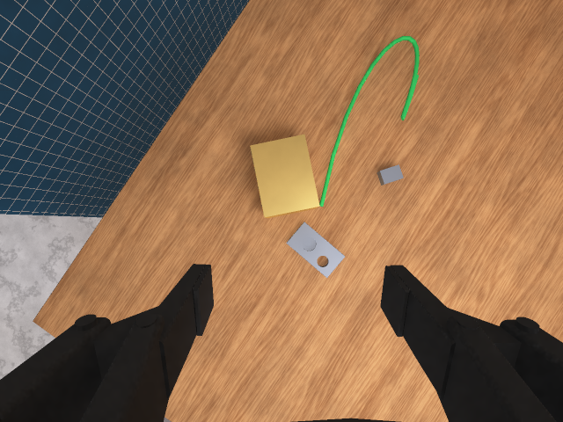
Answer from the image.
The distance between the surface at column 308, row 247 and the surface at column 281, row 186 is 10.1cm.
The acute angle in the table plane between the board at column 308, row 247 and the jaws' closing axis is 40°.
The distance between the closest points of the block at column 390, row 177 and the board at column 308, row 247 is 11.0cm.
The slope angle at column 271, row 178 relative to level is 0°.
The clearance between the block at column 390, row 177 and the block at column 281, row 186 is 9.6cm.
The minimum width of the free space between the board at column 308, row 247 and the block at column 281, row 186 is 1.5cm.
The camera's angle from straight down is 3°.
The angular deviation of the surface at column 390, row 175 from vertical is 90°.
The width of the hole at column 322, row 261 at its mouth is 1.6cm.
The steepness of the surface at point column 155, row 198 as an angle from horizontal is 0°.
